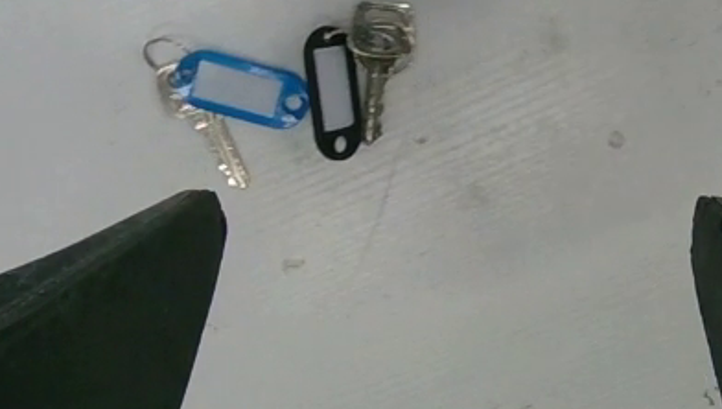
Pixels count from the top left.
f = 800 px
the surface at (80, 28) depth (from camera) (m): 0.297
the surface at (80, 28) distance from the surface at (487, 376) (m): 0.211
the surface at (494, 378) camera depth (m): 0.344
